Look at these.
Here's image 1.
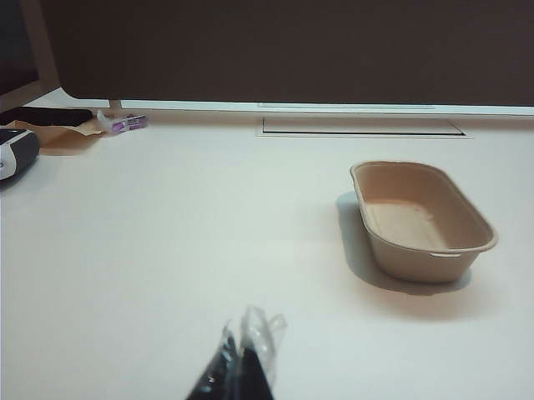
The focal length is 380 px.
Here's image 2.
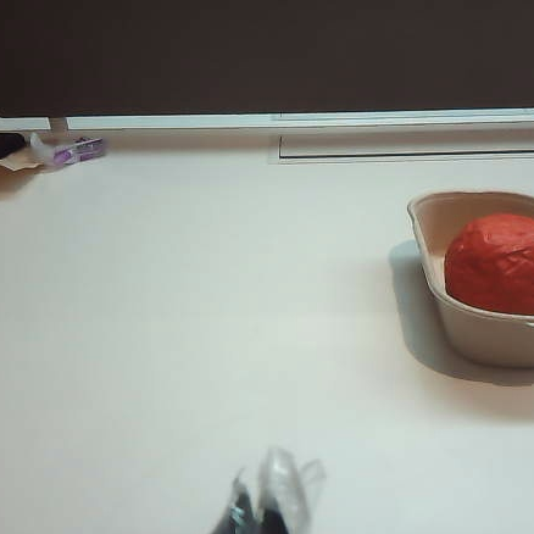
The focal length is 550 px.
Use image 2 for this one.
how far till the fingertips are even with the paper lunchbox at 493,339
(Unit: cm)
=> 20.8 centimeters
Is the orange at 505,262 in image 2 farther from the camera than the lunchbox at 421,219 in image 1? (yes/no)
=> No
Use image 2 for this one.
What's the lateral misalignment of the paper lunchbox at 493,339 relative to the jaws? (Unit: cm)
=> Right: 11.6 centimeters
